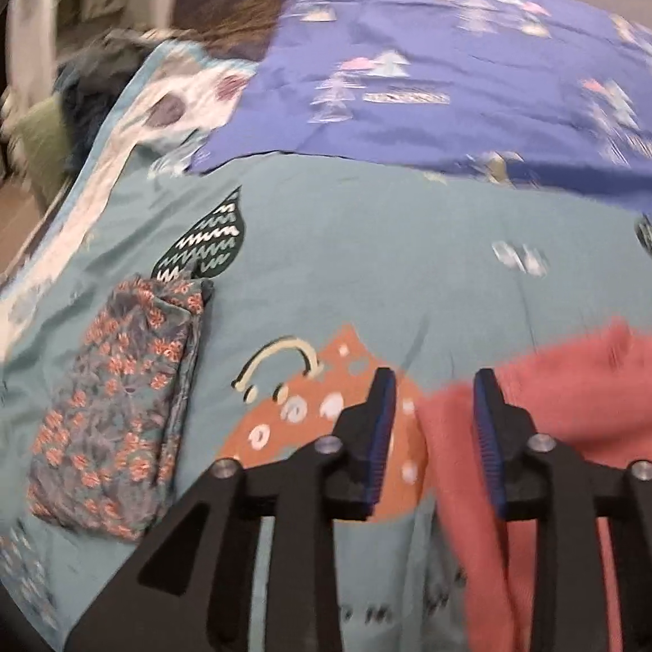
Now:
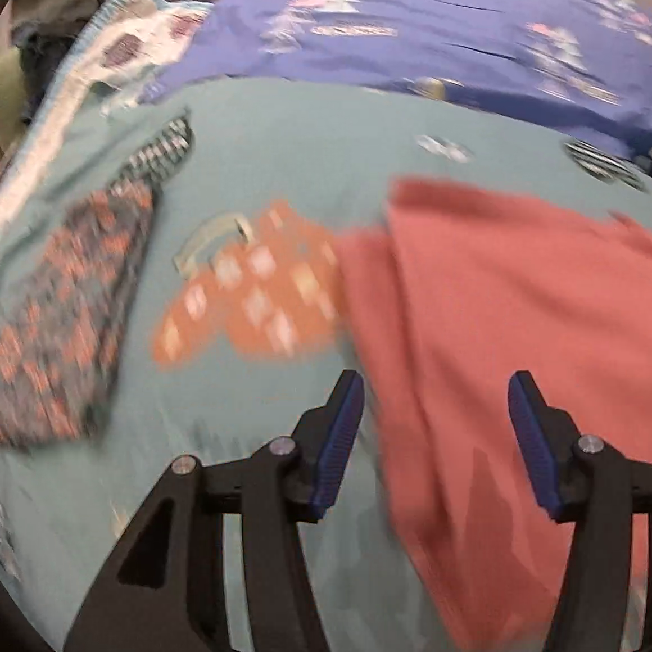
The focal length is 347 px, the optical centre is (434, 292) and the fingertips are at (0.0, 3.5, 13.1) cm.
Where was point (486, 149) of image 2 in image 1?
[560, 252]
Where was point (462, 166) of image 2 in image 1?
[539, 279]
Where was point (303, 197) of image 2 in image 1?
[372, 322]
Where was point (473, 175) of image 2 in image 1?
[551, 290]
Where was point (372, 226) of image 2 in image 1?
[454, 376]
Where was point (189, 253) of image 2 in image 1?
[250, 381]
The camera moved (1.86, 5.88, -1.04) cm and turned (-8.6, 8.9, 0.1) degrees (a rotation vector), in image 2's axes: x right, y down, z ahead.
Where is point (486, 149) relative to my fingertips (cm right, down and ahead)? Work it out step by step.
Same point in image 1: (560, 252)
Lens distortion: too large to triangulate
Estimated depth ≈ 31.9 cm
Right of the camera ≈ 5.1 cm
Down from the camera ≈ -14.1 cm
Offset = (right, down, depth) - fingertips = (5.1, -14.1, 31.9) - (0.0, 3.5, 13.1) = (5.1, -17.6, 18.8) cm
Between the fingers? no
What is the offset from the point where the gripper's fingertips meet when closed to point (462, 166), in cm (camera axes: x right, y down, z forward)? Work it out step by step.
Same point in image 1: (539, 279)
Lens distortion: too large to triangulate
Estimated depth ≈ 28.8 cm
Right of the camera ≈ 2.5 cm
Down from the camera ≈ -11.1 cm
Offset = (right, down, depth) - fingertips = (2.5, -11.1, 28.8) - (0.0, 3.5, 13.1) = (2.5, -14.6, 15.7) cm
Between the fingers? no
